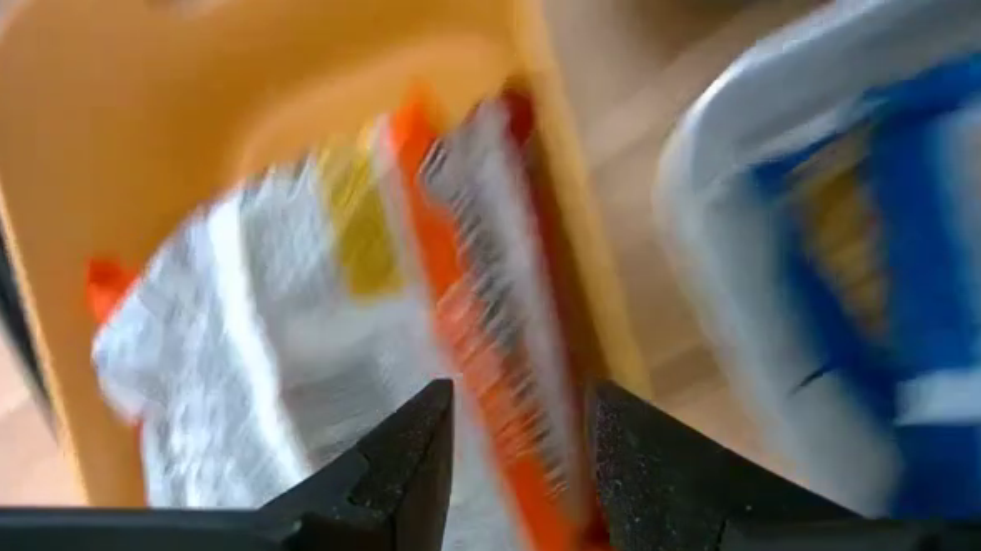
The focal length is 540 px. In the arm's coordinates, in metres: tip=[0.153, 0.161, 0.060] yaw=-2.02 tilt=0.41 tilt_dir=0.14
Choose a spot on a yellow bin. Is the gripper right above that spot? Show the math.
Yellow bin: at (180, 100)
Going straight down, the gripper lands at: (551, 360)
Offset right in the image ≈ -0.123 m
Offset up in the image ≈ 0.090 m
Image right, in the arm's axes = (cos(yaw), sin(yaw)) = (cos(-2.02), sin(-2.02)) = (-0.434, -0.901)
Image up, in the arm's axes = (-sin(yaw), cos(yaw)) = (0.901, -0.434)
Move = offset right × image right + offset up × image up = -0.123 × (-0.434, -0.901) + 0.090 × (0.901, -0.434) = (0.134, 0.072) m
Target = tip + move = (0.153, 0.161) + (0.134, 0.072) = (0.287, 0.233) m
Distance to move = √(0.134² + 0.072²) = 0.152 m
Lined up (within 0.02 m)? 0.152 ≥ 0.02, so no
